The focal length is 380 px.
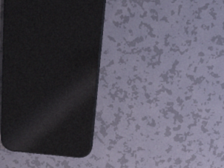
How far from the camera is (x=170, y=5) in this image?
0.300 m

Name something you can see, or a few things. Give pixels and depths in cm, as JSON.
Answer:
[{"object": "phone", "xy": [51, 52], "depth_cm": 30.1}]

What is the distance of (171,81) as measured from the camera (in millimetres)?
311

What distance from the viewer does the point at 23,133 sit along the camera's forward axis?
31.4 cm

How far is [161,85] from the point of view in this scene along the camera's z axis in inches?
12.29

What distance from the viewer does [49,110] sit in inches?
12.20

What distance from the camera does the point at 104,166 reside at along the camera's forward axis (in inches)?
12.86
